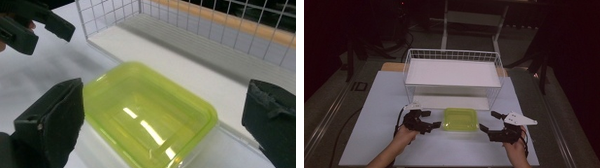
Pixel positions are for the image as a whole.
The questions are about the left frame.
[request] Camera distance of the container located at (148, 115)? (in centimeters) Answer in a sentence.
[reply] Looking through the camera, the container located at (148, 115) is about 28.5cm away.
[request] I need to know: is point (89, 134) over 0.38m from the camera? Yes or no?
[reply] No
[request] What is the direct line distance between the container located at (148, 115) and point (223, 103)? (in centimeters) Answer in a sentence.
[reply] The container located at (148, 115) and point (223, 103) sit about 10.2cm from each other.
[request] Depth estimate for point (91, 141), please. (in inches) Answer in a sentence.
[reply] Seen from the camera, point (91, 141) lies at a depth of 10.4in.
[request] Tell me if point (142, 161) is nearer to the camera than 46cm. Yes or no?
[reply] Yes
